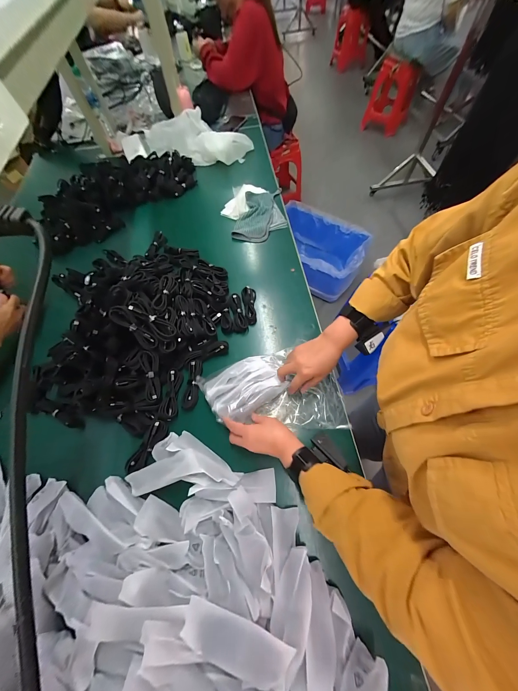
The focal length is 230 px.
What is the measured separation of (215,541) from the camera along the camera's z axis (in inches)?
14.83

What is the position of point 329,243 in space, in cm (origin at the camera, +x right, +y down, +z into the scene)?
(47.4, -69.1, 158.2)

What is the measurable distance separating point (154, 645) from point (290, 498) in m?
0.261

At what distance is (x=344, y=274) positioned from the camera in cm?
131.9

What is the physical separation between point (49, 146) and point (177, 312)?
106.0cm

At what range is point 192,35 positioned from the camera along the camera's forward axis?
46.21 inches

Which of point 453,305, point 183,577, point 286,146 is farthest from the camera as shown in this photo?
point 286,146

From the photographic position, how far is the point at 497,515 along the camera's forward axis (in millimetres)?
148

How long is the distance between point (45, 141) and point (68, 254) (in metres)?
0.625

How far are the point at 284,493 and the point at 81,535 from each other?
1.204 feet

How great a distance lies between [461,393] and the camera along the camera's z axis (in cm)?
18.3

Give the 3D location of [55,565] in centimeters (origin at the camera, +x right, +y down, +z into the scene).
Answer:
(-34.1, 36.9, 39.2)

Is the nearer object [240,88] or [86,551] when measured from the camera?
[86,551]

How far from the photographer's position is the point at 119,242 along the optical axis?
0.795 metres

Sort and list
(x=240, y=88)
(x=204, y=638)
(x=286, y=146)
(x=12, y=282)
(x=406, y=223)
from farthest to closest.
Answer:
1. (x=406, y=223)
2. (x=286, y=146)
3. (x=240, y=88)
4. (x=12, y=282)
5. (x=204, y=638)

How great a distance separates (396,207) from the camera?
6.275ft

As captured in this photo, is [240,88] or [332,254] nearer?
[240,88]

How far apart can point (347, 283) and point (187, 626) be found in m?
1.450

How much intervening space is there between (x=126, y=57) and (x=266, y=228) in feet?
4.362

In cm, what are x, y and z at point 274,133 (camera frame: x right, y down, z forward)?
(9.0, -126.8, 140.1)

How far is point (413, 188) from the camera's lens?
1.845 m

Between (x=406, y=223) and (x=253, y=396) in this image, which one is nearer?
(x=253, y=396)

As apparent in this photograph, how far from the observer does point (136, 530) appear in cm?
41.0
